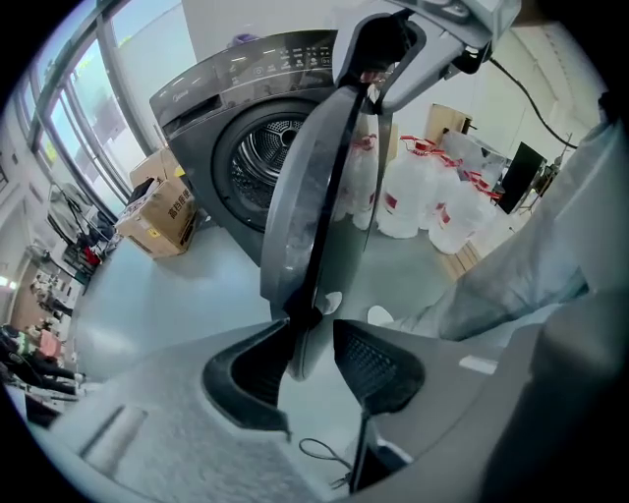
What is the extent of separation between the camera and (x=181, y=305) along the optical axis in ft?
2.469

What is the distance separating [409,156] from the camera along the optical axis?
1.805ft

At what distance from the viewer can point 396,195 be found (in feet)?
2.234

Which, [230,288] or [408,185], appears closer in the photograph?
[408,185]

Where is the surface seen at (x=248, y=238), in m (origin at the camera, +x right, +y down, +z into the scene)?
(-0.269, -0.043, 0.588)

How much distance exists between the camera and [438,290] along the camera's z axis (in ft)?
2.209

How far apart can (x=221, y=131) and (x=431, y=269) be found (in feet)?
3.706

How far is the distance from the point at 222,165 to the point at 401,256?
0.948 metres

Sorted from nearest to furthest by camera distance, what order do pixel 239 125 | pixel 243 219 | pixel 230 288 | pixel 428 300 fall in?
pixel 239 125 < pixel 243 219 < pixel 428 300 < pixel 230 288

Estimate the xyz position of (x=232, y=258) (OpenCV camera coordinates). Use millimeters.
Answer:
(-542, 70, 929)

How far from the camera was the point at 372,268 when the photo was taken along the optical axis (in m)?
0.775

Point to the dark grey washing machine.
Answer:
(212, 107)

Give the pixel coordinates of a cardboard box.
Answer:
(162, 212)

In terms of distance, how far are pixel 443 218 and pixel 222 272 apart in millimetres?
1444

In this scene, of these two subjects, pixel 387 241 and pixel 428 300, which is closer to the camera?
pixel 428 300

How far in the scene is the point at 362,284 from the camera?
2.401 feet

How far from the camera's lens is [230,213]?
48.0cm

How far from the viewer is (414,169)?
554mm

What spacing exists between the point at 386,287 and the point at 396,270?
0.124 metres
